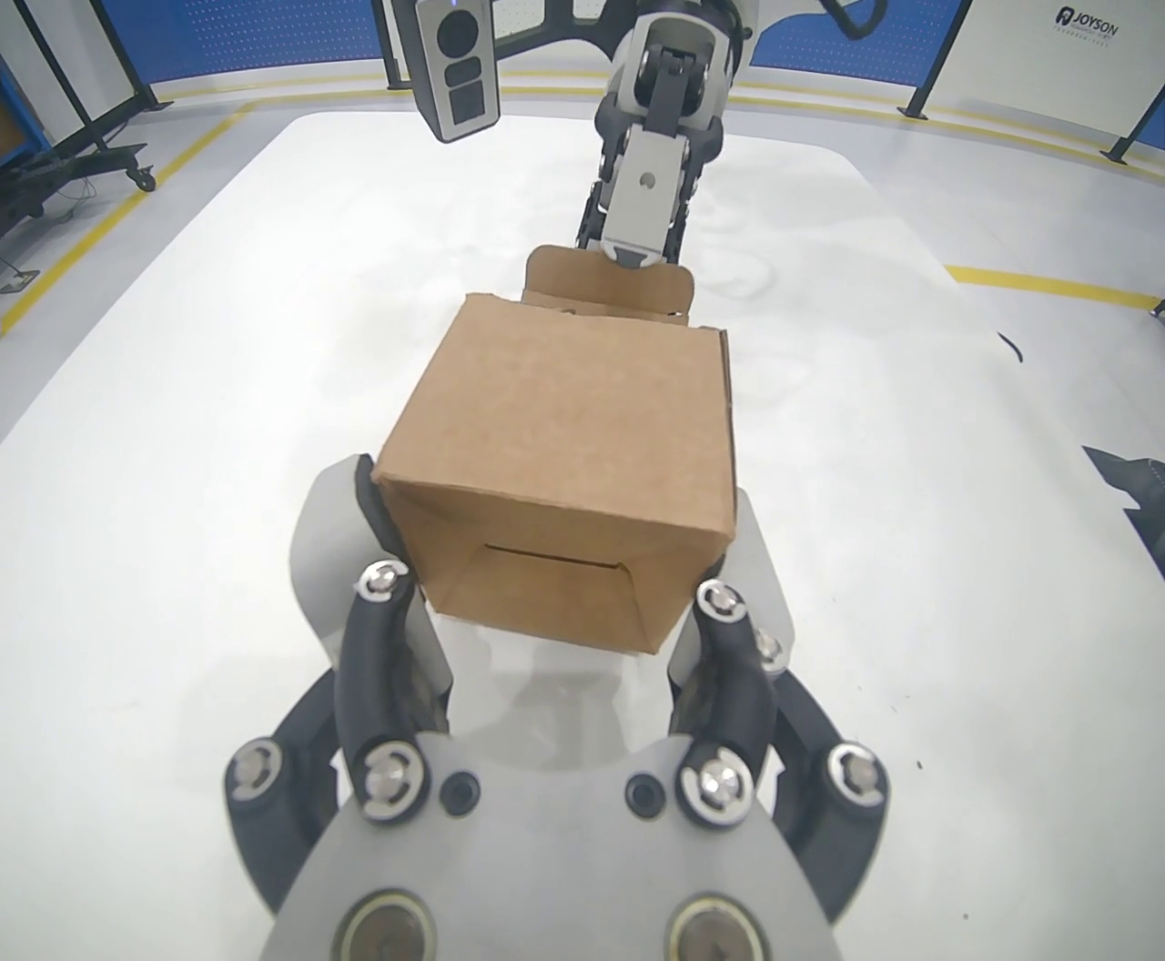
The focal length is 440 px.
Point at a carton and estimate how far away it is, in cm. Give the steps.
Position in the image: (563, 429)
Endpoints: (401, 414), (735, 476)
Apparent size = sqrt((735 - 401)**2 + (476 - 414)**2) = 340 px
Real size ~ 7.9 cm
Distance = focal length * real size / apparent size = 440 * 7.9 / 340 = 10.2 cm
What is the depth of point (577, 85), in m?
2.254
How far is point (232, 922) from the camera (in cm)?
10.7
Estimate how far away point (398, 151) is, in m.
0.386
